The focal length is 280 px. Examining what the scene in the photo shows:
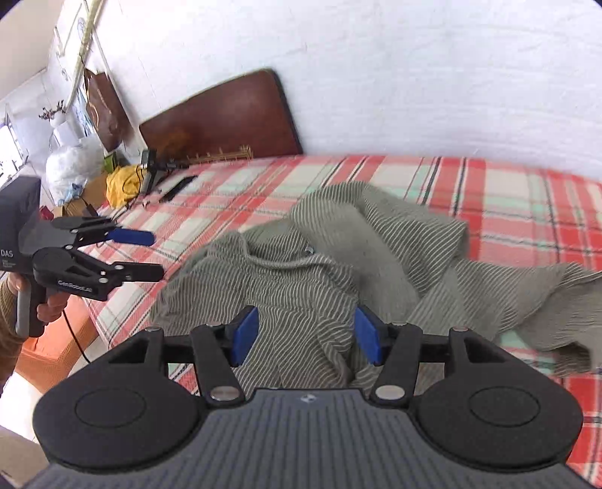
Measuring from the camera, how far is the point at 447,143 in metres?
0.488

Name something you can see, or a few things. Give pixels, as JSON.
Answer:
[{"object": "striped garment", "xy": [320, 271]}]

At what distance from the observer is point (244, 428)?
4.5 centimetres

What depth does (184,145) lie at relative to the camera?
3.075 ft

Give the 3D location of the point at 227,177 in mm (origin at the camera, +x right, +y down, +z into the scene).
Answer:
(-223, -192, 733)

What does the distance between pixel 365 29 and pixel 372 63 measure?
0.243ft

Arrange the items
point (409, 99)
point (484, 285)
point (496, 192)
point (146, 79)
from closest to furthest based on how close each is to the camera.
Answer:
point (484, 285) < point (496, 192) < point (409, 99) < point (146, 79)

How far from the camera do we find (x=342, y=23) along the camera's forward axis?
1.366 feet

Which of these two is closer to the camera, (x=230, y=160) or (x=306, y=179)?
(x=306, y=179)

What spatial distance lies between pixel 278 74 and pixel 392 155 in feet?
1.088

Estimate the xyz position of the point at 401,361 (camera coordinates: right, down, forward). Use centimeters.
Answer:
(2.6, 3.2, 7.1)

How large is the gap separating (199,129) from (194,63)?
23.8cm

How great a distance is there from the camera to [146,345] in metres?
0.078

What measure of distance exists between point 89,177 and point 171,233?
1168 mm

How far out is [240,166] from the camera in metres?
0.769

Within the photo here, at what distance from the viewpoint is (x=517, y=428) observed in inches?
1.44

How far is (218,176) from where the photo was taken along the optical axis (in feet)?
2.509

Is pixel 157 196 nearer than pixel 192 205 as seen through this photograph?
No
